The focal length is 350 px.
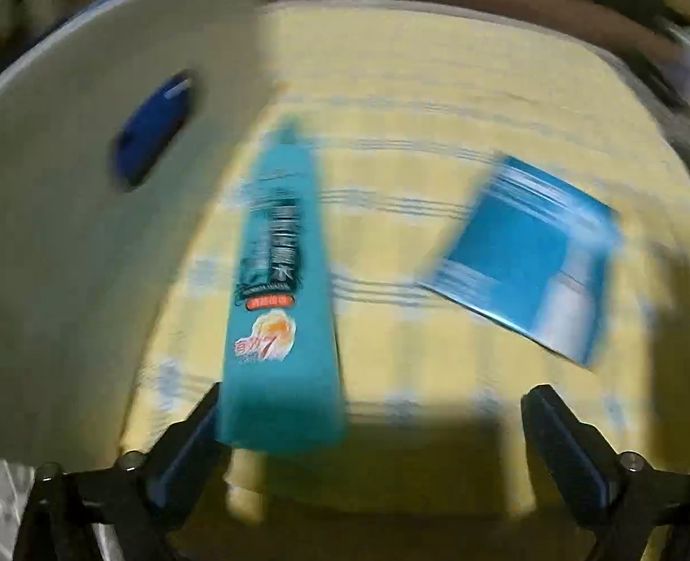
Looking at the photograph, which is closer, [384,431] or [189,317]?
[384,431]

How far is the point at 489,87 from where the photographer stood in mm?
240

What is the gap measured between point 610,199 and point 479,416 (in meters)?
0.166

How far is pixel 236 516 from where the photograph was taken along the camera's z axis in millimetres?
96

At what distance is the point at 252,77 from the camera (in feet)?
0.599

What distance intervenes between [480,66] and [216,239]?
0.910ft

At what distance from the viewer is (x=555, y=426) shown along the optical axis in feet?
0.257

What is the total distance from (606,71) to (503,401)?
46.6cm

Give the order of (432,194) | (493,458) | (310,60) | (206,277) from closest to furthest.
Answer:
(493,458), (206,277), (432,194), (310,60)

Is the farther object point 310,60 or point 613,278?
point 310,60

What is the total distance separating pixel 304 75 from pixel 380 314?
0.221m

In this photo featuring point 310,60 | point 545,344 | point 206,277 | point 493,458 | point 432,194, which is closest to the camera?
point 493,458

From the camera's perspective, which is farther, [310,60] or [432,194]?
[310,60]

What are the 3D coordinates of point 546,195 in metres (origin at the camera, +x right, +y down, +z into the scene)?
(0.112, -0.049, 0.167)

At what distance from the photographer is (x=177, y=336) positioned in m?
0.133

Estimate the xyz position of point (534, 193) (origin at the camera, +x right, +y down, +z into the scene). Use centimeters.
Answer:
(10.3, -4.9, 16.7)

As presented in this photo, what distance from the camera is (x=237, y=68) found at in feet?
0.534

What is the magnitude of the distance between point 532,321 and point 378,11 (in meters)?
0.455

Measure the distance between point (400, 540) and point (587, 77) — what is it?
1.470 ft

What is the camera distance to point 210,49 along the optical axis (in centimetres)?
13.1

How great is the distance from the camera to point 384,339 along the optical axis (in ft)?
0.424

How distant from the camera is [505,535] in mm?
86

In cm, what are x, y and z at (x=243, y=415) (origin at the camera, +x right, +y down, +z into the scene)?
(-3.0, 3.8, 9.2)
